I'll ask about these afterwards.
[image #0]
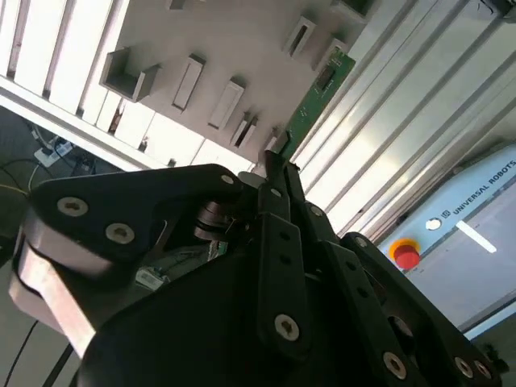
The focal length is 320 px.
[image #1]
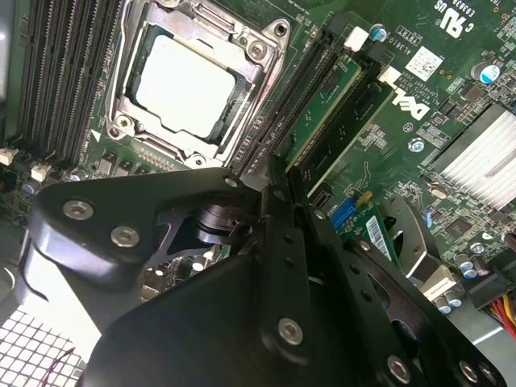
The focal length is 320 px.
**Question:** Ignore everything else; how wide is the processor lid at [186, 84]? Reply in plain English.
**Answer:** The processor lid at [186, 84] measures 43 millimetres across.

